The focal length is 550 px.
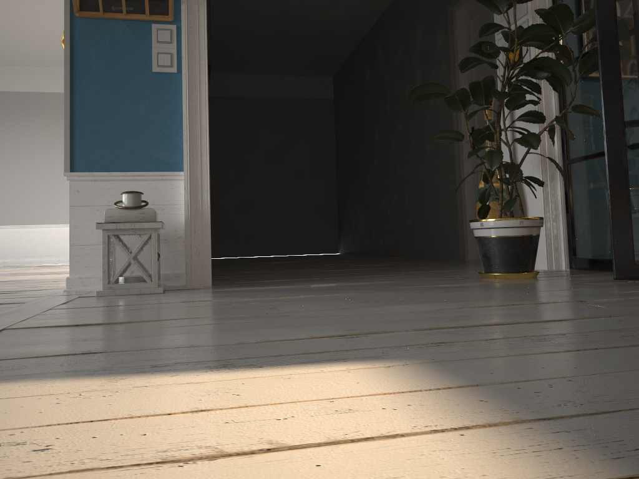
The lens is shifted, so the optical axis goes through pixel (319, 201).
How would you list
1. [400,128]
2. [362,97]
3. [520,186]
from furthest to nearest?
[362,97] > [400,128] > [520,186]

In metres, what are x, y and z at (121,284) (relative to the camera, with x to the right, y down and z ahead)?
(-0.89, 0.37, 2.47)

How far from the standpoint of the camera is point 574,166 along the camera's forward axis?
3239 millimetres

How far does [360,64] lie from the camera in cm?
779

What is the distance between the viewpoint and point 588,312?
1451 mm

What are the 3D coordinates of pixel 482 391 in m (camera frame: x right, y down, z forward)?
(0.22, 0.26, 0.76)

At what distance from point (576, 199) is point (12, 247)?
25.7ft

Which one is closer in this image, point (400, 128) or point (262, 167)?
point (400, 128)

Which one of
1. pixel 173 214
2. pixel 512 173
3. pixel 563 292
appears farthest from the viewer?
pixel 173 214

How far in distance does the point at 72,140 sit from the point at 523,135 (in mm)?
2260

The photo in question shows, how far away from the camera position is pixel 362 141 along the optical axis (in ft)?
25.5

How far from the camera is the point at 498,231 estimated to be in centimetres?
266

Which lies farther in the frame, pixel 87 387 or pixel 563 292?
pixel 563 292

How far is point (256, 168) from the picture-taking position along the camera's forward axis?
29.6 feet

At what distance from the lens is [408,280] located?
2.76 m

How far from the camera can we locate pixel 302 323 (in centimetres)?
144

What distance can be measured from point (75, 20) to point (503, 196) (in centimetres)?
260

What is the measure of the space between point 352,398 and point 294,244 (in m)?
8.33

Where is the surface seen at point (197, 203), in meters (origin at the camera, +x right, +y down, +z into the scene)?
(-0.63, 0.01, 2.86)

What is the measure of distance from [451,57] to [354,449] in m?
4.86

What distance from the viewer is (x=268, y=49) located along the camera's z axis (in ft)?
26.1

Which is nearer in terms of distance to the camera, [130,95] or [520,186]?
[130,95]

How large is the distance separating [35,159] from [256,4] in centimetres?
434
